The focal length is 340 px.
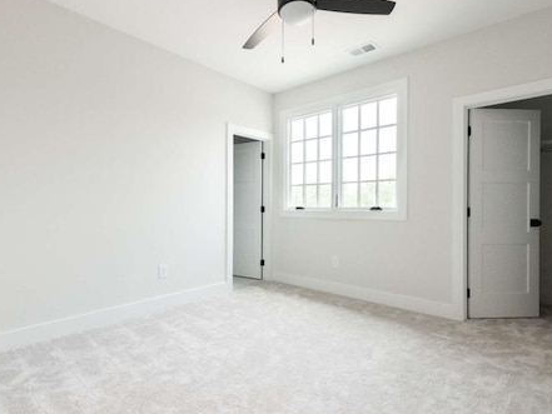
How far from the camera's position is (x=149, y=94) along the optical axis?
3.55 meters

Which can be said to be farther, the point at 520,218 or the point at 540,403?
the point at 520,218

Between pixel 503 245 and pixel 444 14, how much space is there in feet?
7.53

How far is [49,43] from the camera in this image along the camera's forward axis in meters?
2.83

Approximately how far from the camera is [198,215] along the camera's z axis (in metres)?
4.07

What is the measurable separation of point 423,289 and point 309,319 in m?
1.29

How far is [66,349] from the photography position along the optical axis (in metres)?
2.60

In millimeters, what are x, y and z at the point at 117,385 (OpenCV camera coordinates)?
(-990, 1113, 2073)

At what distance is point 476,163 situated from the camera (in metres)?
3.48

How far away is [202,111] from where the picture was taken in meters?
4.10

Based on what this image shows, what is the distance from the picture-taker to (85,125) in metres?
3.05

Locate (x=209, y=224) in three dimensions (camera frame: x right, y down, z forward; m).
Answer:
(-0.83, 0.22, 4.20)

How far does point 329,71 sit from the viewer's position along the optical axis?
4.31m

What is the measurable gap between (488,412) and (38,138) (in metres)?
3.65

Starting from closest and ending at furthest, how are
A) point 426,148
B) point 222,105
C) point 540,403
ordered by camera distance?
point 540,403 < point 426,148 < point 222,105

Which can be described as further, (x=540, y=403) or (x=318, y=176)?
(x=318, y=176)

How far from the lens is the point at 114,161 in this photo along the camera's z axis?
326 cm

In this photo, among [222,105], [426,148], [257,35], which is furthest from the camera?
[222,105]

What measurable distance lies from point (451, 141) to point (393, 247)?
1.26 m

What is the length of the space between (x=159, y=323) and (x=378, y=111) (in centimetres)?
336

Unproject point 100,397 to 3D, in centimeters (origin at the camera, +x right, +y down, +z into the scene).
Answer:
(-102, 111, 194)

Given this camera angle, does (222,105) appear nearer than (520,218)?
No

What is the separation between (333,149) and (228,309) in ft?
7.87
